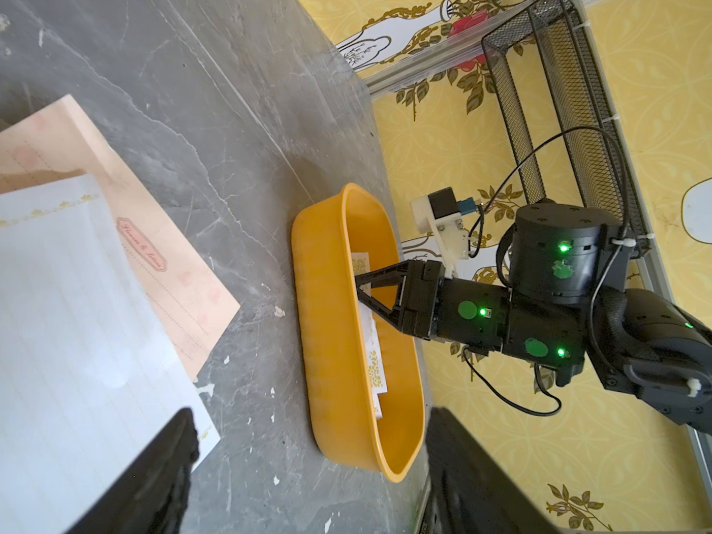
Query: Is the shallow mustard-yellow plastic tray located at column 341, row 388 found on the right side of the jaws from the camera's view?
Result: Yes
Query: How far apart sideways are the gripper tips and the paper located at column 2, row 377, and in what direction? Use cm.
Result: Left: 10.7 centimeters
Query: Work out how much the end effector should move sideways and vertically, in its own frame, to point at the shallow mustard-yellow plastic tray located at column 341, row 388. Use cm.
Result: Right: 2.6 centimeters, down: 13.4 centimeters
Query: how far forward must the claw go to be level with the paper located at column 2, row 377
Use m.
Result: 0.023 meters
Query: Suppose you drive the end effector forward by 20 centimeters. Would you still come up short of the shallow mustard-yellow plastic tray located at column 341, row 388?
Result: No
